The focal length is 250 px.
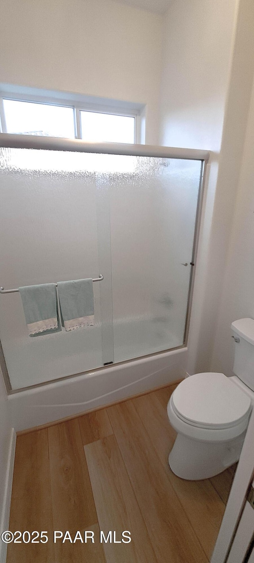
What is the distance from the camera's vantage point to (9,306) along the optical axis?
4.58 ft

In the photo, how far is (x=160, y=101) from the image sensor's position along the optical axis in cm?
183

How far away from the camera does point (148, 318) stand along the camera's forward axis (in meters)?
1.87

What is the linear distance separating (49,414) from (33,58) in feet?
6.99

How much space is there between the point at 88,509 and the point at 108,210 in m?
1.51

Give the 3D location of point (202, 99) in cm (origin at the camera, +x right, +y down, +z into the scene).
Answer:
(43, -104, 141)

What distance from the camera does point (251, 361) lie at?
4.28 feet

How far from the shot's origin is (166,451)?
140 centimetres

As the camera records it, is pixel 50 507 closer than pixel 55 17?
Yes

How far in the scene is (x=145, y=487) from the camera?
1229mm

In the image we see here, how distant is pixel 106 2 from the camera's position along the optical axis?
1.52 metres

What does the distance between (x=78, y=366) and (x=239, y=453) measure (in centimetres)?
101

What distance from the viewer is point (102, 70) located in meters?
1.63

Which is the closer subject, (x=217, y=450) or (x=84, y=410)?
(x=217, y=450)

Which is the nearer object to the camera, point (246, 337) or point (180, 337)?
point (246, 337)

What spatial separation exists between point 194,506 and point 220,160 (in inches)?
68.4

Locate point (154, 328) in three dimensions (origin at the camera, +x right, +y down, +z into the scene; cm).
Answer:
(21, 36, 188)

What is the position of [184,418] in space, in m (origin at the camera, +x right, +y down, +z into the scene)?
(0.26, 0.62, 1.12)

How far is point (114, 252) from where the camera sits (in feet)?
5.28

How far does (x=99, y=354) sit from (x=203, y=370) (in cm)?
81

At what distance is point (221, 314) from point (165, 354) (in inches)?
19.2
